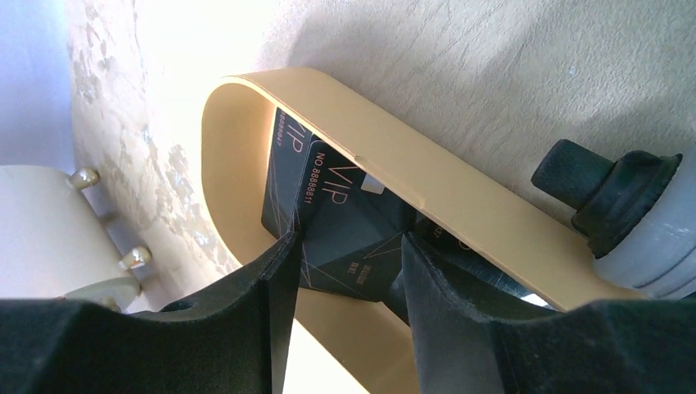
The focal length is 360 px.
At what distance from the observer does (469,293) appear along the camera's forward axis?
0.084 m

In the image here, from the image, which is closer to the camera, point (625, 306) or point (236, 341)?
point (625, 306)

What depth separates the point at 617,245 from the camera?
0.264 ft

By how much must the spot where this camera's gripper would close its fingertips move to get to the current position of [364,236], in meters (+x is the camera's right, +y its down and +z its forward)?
(0.006, 0.000, 0.007)

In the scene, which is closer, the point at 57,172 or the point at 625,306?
the point at 625,306

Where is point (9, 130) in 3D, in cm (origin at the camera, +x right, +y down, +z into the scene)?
(-41.8, -8.7, 42.7)

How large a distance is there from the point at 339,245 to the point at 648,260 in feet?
0.362

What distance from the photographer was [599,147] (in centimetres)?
10.4

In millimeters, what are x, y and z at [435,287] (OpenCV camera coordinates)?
(20, 21, 89)

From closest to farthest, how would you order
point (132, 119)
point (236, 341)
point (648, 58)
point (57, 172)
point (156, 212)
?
point (236, 341), point (648, 58), point (132, 119), point (156, 212), point (57, 172)

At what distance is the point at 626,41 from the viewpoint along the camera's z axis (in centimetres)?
9.1

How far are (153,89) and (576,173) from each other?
0.928 feet

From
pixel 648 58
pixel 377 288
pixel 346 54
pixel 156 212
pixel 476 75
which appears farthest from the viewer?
pixel 156 212

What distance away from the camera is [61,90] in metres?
0.417

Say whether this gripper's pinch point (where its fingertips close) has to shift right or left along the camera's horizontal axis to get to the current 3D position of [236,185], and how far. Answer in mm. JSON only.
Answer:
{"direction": "left", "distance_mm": 61}

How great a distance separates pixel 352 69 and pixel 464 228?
8.7cm

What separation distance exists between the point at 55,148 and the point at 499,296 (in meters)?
0.619

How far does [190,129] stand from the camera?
10.01 inches

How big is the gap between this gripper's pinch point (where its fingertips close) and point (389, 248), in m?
0.020

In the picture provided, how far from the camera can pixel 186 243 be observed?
1.137 feet

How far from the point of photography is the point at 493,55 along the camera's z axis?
0.112 metres

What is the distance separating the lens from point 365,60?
142mm

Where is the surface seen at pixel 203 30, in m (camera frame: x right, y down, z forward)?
(-0.086, -0.098, 0.201)

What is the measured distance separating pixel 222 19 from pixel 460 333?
0.192m

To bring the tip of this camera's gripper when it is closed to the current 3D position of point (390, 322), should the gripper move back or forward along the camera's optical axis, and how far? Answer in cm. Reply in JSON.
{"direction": "forward", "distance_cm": 3.1}

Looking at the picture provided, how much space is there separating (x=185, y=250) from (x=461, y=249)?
1.027 ft

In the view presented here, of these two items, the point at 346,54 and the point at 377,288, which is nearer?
the point at 346,54
